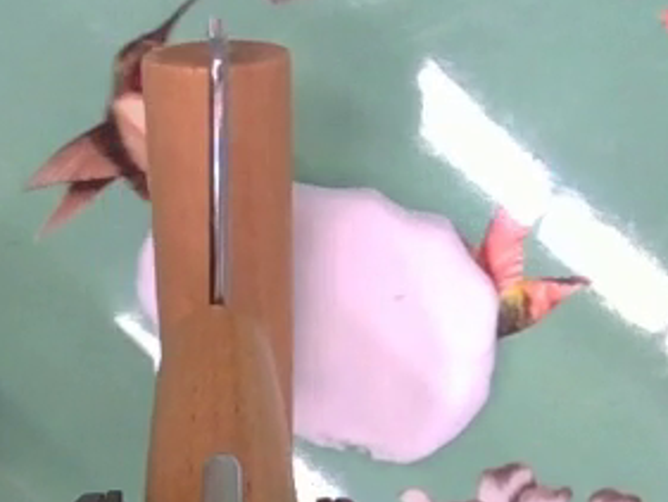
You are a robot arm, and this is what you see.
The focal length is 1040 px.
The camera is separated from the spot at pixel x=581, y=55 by 28 centimeters.
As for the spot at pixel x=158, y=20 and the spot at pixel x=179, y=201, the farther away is the spot at pixel x=158, y=20.
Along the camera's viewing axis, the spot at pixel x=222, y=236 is 21 centimeters out.
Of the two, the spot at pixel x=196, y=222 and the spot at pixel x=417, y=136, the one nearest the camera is the spot at pixel x=196, y=222.
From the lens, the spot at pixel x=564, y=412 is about 30 centimeters away.
